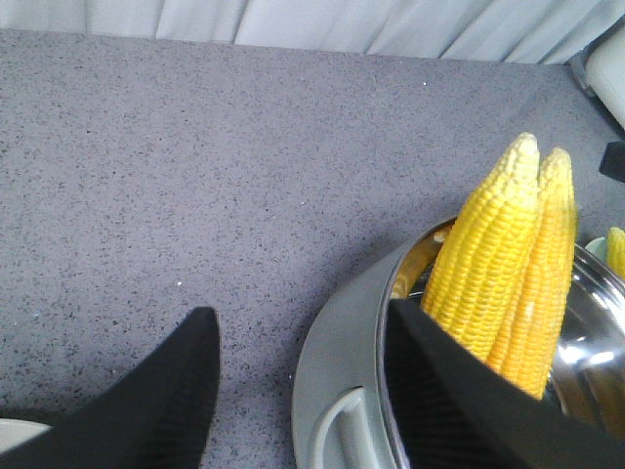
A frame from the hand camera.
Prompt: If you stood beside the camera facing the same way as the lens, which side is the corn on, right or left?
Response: right

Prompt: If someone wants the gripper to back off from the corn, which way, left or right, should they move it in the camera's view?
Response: left

